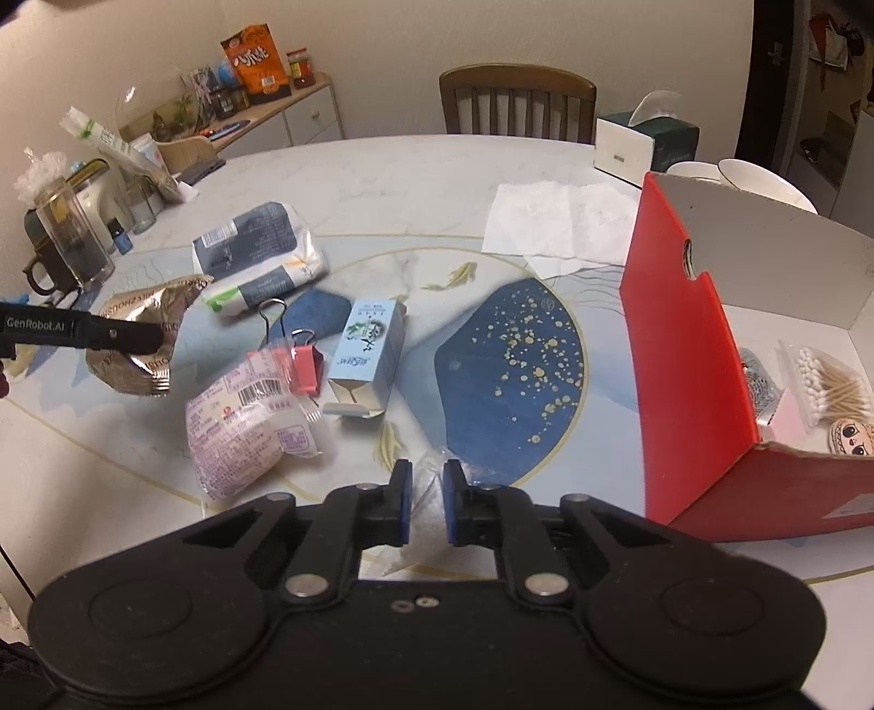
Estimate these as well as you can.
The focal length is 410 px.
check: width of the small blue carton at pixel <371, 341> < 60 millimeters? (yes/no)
Yes.

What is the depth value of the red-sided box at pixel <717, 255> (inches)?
9.8

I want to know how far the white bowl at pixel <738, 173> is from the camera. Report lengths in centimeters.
28.2

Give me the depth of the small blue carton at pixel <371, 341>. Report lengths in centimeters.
25.2

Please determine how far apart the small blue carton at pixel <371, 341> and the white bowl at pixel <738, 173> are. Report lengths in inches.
15.4

